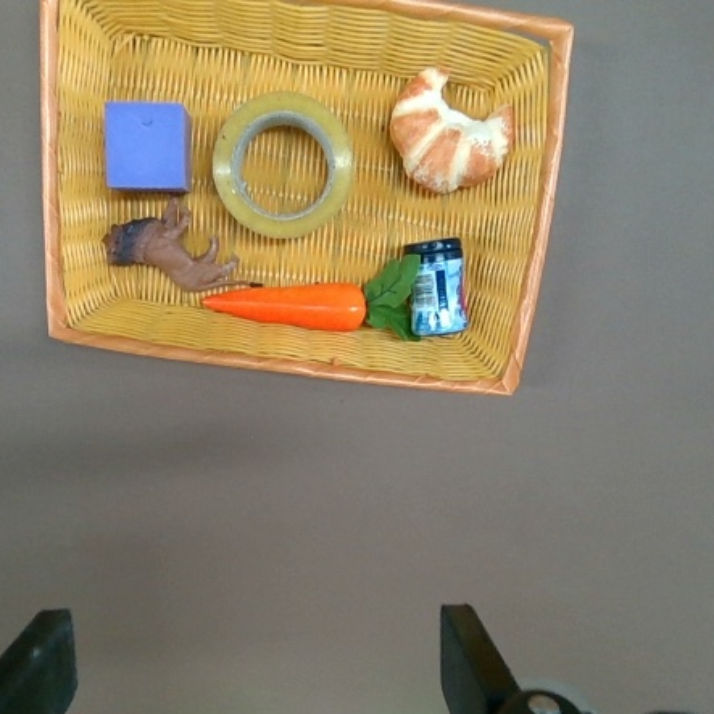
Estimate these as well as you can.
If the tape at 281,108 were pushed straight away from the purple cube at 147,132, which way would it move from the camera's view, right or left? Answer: Right.
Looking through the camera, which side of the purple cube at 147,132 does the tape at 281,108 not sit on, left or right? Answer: Left.
